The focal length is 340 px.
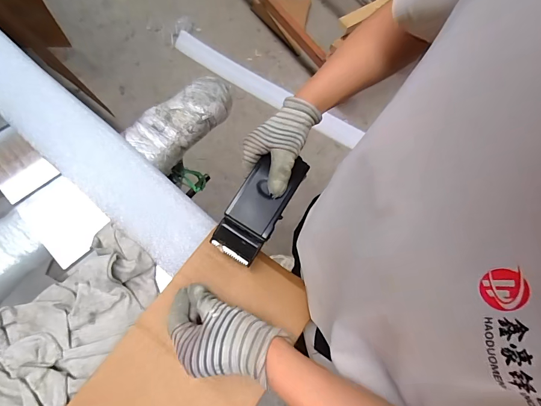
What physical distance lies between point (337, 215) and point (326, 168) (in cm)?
123.9

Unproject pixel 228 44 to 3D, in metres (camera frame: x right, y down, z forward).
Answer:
(-0.210, -0.797, 1.693)

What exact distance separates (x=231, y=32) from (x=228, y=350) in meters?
1.75

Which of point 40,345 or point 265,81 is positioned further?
point 265,81

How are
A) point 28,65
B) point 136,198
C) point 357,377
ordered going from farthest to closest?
point 28,65 → point 136,198 → point 357,377

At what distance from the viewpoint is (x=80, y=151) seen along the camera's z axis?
0.49 meters

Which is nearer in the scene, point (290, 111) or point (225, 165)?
point (290, 111)

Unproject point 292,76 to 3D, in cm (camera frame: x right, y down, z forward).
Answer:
(11.3, -66.4, 177.6)

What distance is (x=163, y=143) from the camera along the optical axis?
55.4 centimetres

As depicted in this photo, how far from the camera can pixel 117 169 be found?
0.48m

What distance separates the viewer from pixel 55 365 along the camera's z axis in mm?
385

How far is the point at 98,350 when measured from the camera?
0.40 m

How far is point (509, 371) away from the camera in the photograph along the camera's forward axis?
0.17 m

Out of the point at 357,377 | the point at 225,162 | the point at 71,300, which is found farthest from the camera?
the point at 225,162

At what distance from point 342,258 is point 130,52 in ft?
5.86

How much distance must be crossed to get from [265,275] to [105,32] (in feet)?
6.15

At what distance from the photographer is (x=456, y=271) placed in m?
0.21

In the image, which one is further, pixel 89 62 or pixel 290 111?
pixel 89 62

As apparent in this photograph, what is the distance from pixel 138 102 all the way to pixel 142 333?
148.9 centimetres

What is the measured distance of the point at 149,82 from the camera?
1698 mm

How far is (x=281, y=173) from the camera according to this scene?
1.310 feet

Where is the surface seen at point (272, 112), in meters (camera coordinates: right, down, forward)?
(0.012, -0.469, 1.756)

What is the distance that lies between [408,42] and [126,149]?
39.9 centimetres
